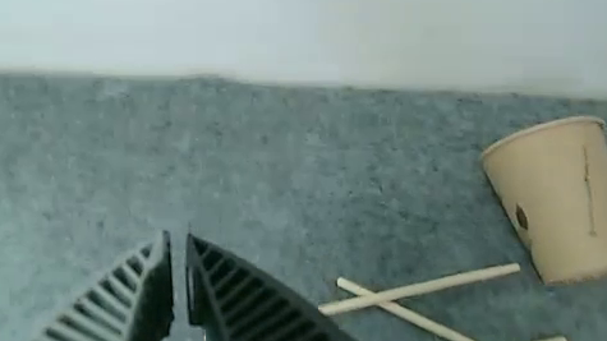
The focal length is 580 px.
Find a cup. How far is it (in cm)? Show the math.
Pixel: (568, 198)
Opposite edges: (537, 126), (584, 278)
Size in pixels = √((584 − 537)² + (278 − 126)²) = 159 px
Physical size ≈ 8.8 cm
Depth = focal length × physical size ÷ size in pixels = 580 × 8.8 ÷ 159 = 32.1 cm
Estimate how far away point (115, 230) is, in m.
0.386
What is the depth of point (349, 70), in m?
0.433
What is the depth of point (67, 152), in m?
0.420
